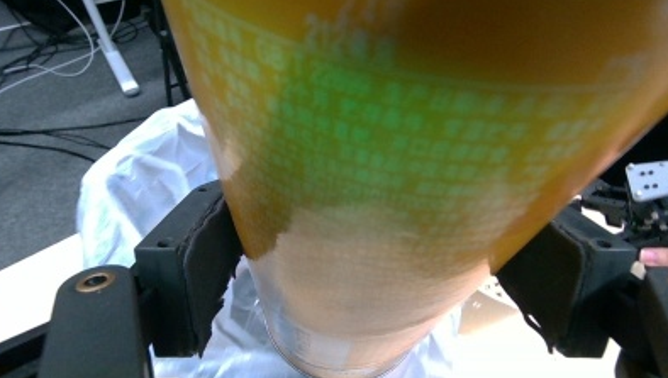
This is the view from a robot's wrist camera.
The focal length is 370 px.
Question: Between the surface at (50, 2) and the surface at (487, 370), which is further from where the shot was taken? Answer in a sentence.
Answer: Seen from the camera, of the surface at (487, 370) and the surface at (50, 2) the further one is the surface at (50, 2).

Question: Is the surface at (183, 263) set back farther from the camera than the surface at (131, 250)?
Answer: No

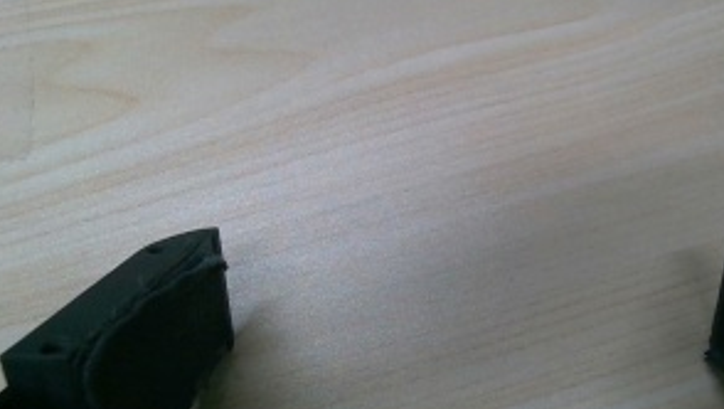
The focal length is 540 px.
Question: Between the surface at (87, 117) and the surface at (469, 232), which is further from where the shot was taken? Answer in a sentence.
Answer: Seen from the camera, of the surface at (469, 232) and the surface at (87, 117) the further one is the surface at (87, 117).

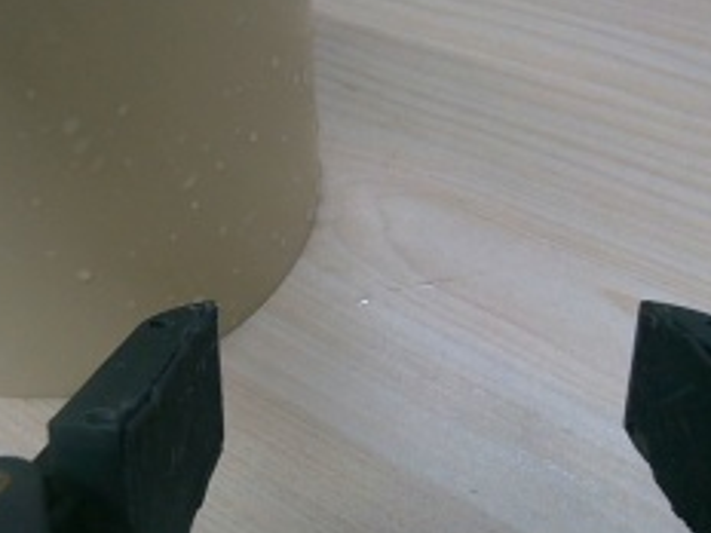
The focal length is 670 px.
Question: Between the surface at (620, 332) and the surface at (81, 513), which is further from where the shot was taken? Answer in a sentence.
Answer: Seen from the camera, of the surface at (81, 513) and the surface at (620, 332) the further one is the surface at (620, 332).

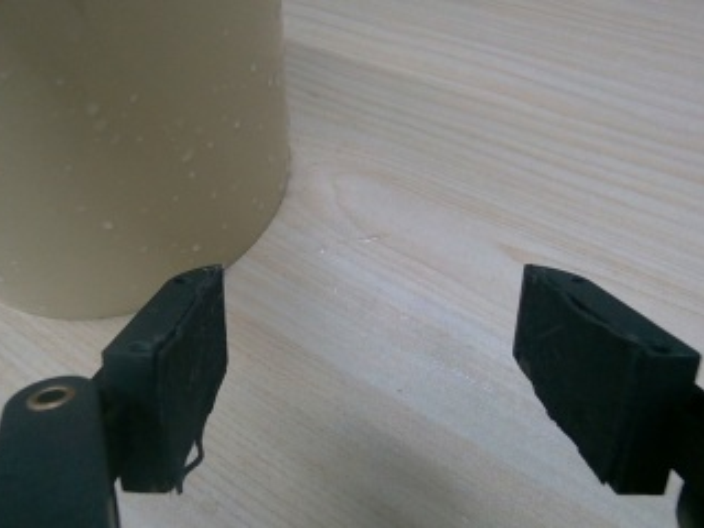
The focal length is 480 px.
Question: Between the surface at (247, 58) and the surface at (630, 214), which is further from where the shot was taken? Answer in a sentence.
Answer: Seen from the camera, of the surface at (630, 214) and the surface at (247, 58) the further one is the surface at (630, 214).

